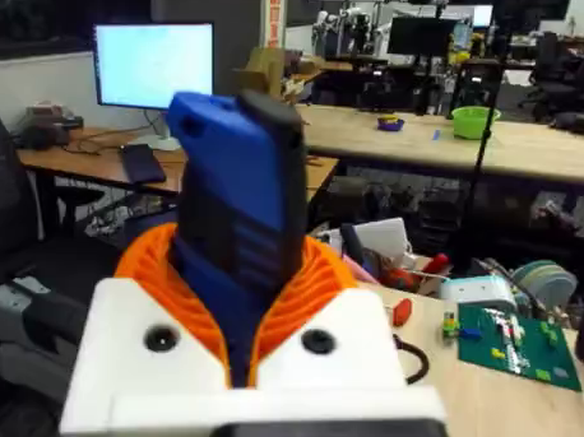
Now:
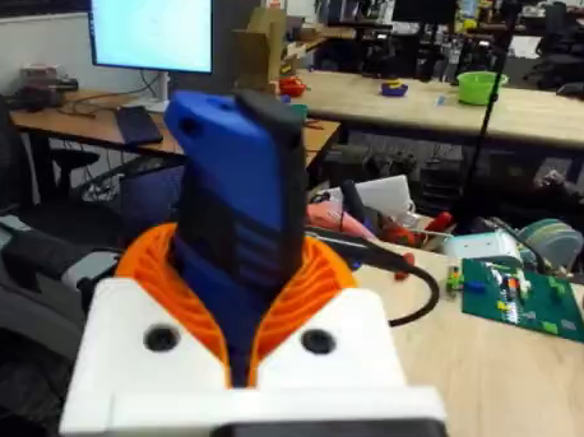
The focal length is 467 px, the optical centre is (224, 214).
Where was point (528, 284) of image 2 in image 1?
[522, 331]
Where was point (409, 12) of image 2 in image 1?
[404, 44]
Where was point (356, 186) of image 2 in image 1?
[354, 229]
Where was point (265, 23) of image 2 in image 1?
[265, 62]
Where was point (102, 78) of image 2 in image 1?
[107, 117]
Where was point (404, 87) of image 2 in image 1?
[401, 121]
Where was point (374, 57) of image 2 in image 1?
[370, 93]
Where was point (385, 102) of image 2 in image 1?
[382, 137]
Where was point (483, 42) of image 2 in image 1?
[476, 78]
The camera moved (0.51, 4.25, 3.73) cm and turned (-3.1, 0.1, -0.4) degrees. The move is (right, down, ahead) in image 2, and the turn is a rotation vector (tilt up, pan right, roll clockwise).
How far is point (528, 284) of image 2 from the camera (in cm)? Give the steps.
Match in image 1: (522, 331)
Lens distortion: small
Corrected for the turn = (522, 331) rotated by (3.1, -0.1, 0.4) degrees = (517, 306)
Disparity in y = 306 - 284 = 22 px
Pixels from centre = 306 - 214 = 92 px
Depth = (focal length * move down - pixels from centre * move ahead) / disparity = (467 * 4.25 - 92 * 3.73) / 22 = (1984.75 - 343.16) / 22 = 1641.59 / 22 = 74.6 cm
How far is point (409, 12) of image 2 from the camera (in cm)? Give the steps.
Match in image 1: (404, 44)
Lens distortion: small
Corrected for the turn = (404, 44) rotated by (3.1, -0.1, 0.4) degrees = (408, 16)
Disparity in y = 16 - 12 = 4 px, too small to triangulate
Depth by eye ≈ 476.8 cm
